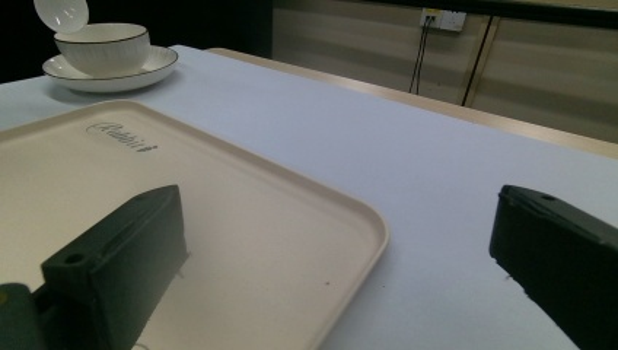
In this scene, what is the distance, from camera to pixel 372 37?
1.439 metres

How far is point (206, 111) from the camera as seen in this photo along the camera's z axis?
1.305 ft

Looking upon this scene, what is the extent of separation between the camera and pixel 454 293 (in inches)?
7.67

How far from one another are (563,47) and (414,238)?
132.1 cm

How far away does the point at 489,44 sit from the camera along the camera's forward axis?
1239 millimetres

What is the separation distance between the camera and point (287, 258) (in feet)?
0.694

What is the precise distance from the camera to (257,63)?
2.120 feet

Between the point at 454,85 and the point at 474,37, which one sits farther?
the point at 454,85

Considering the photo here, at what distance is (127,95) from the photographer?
0.432 metres

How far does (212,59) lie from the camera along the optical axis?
0.580 metres

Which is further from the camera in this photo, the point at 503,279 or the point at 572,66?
the point at 572,66

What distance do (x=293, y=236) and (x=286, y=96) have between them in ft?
0.863

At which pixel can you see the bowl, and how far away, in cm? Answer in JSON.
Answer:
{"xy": [102, 47], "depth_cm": 39.7}

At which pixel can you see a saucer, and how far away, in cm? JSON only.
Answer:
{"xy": [110, 75], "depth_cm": 42.9}

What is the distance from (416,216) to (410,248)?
3.6 cm

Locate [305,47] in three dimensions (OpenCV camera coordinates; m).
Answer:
(-0.017, -0.664, 1.651)

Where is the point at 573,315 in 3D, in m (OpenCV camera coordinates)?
(0.055, 0.030, 0.066)

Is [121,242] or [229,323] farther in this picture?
[229,323]

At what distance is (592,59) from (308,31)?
3.794ft
